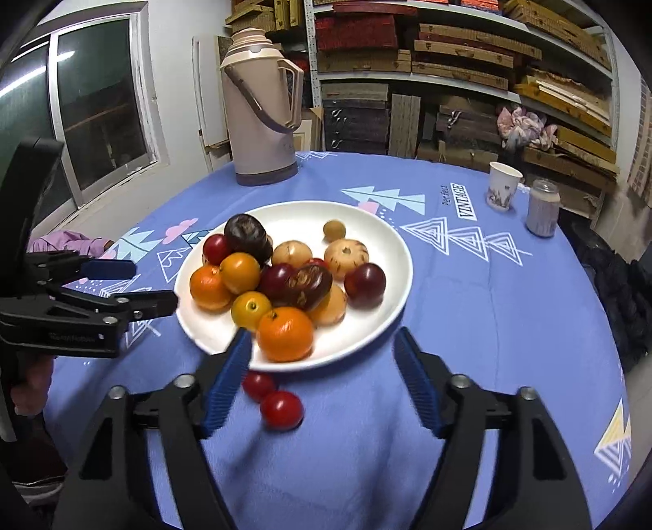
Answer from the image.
- Planning a pinch grasp: is the dark fruit at (365, 284) narrower than the 0.09 metres finger gap? Answer yes or no.
- yes
- From where this photo was taken, how far away is the red fruit at (216, 249)? (Unit: m)
- 0.231 metres
- Ranking the dark fruit at (365, 284) and the white plate by distance from the camera, which comes out farther?
- the white plate
